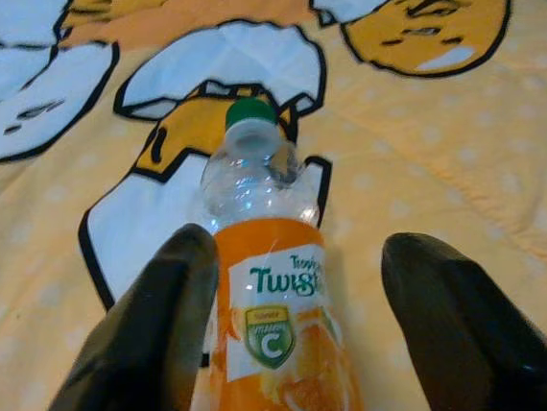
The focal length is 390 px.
Quick one: depth of the orange bottle at pixel (277, 318)? -> 13.7 centimetres
What depth would a depth sensor at the camera report for point (389, 43)? -> 27.2 centimetres
For this image, determine the depth of point (294, 19). -> 30.1 centimetres
point (36, 144) or point (345, 26) nearer to camera -> point (36, 144)
